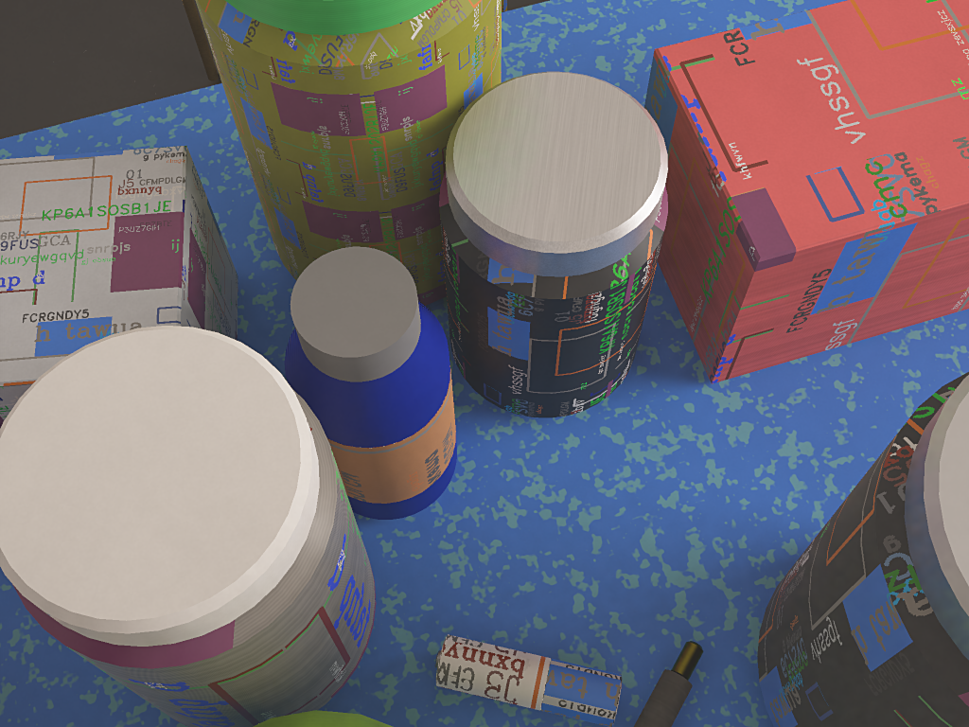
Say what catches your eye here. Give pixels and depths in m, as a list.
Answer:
- jar (551, 239): 0.276 m

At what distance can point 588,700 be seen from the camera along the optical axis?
0.313 metres

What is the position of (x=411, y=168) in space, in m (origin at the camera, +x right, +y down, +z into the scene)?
(-0.020, -0.052, 0.310)

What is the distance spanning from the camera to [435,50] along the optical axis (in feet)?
0.905

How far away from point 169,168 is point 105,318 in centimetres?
4.8

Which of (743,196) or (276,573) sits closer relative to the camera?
(276,573)

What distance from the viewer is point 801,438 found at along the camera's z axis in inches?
14.21

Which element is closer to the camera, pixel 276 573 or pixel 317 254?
pixel 276 573

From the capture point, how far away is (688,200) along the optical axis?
34.2cm

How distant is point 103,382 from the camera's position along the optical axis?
244 mm

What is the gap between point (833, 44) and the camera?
1.094 ft

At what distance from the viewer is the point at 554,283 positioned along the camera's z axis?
0.291m

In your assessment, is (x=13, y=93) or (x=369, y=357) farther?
(x=13, y=93)

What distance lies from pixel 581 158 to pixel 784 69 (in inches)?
3.22

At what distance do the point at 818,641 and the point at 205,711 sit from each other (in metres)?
0.146

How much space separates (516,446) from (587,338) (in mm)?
60

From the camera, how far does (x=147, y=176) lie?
1.047 ft

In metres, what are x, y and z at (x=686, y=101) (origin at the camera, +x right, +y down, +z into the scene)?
(0.057, -0.073, 0.325)
